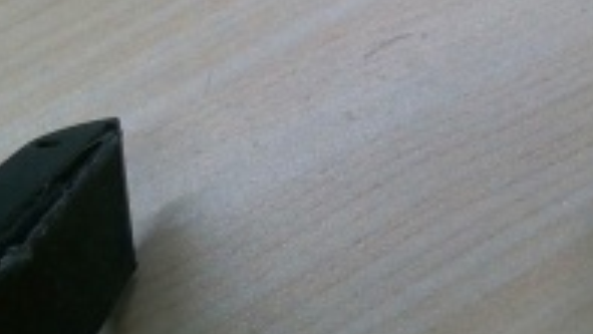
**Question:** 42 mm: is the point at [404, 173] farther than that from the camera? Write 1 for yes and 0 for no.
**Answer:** 1

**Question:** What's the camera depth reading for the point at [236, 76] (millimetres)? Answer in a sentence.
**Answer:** It's about 114 mm away.

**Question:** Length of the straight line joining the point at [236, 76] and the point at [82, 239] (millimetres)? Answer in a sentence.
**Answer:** The distance is about 45 mm.

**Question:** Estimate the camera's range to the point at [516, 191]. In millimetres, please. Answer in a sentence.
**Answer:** It's 101 mm away.

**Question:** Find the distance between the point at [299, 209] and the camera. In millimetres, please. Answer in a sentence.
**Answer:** The point at [299, 209] sits about 103 mm away.

